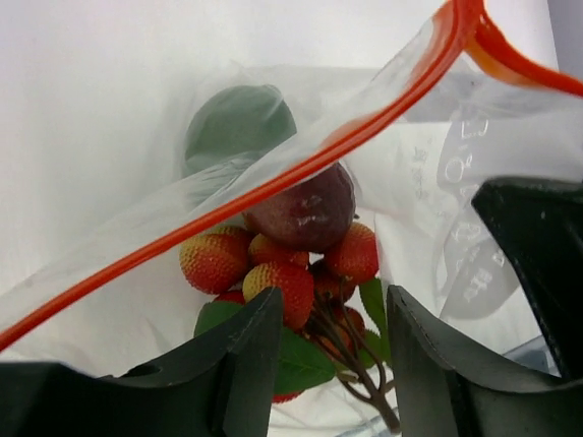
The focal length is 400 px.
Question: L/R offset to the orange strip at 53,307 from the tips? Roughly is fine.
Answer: Left: 16cm.

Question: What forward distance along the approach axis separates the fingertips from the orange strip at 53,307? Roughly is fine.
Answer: 4cm.

